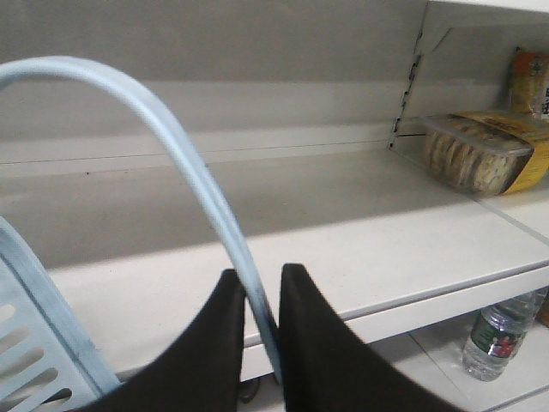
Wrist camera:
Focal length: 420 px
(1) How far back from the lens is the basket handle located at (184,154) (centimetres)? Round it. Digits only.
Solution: 10
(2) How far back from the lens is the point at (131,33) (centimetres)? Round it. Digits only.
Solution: 53
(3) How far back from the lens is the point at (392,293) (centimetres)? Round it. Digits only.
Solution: 42
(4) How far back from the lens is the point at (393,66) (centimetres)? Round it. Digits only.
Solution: 70
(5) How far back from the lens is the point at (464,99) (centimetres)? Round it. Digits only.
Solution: 81
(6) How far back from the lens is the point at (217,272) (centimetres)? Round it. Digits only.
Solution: 43
